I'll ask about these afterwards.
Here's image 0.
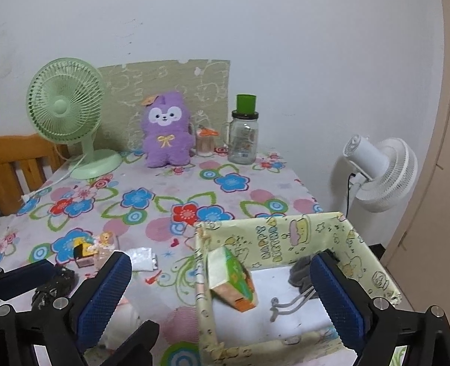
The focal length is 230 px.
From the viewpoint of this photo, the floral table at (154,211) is 43.4 cm away.
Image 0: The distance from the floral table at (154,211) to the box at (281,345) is 35.6 cm.
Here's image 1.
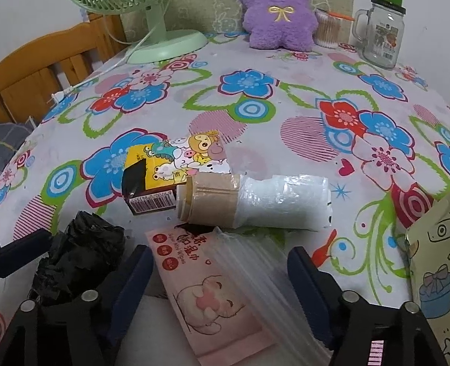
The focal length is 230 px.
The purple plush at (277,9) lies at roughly 30.9 cm from the camera.
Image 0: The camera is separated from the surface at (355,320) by 6.0 cm.
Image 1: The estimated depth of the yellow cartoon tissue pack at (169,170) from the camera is 14.8 cm.
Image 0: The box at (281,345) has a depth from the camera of 13.4 cm.
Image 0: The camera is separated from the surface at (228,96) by 68.4 cm.
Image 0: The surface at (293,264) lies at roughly 30.8 cm from the camera.
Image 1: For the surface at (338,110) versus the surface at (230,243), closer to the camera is the surface at (230,243).
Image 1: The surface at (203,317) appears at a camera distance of 9.0 cm.
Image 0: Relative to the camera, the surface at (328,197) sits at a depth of 92.9 cm.
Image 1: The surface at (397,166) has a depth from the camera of 16.7 cm.
